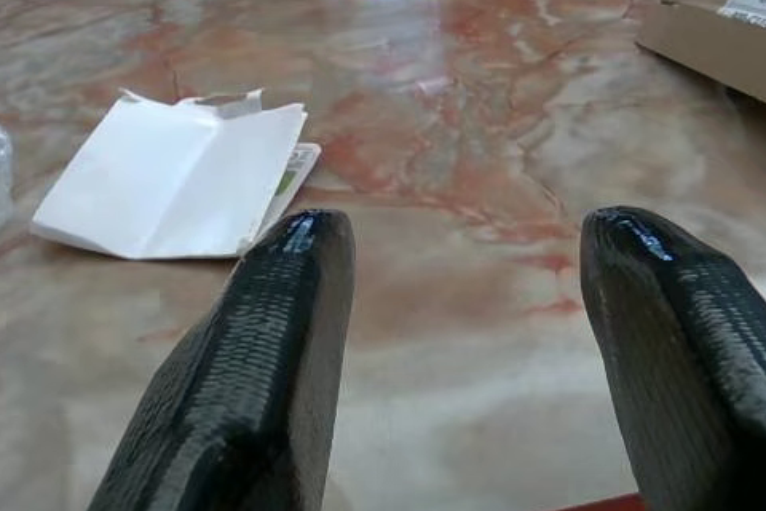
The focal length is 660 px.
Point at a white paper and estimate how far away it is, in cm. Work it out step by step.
Location: (176, 176)
Edges: (59, 176), (308, 173)
Span in pixels = sqrt((308 - 59)^2 + (176 - 173)^2) = 249 px
Physical span: about 10.7 cm
Distance = focal length * physical span / span in pixels = 660 * 10.7 / 249 = 28.4 cm
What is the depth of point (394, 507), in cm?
16.1
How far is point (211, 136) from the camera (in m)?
0.30
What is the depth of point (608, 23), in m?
0.42
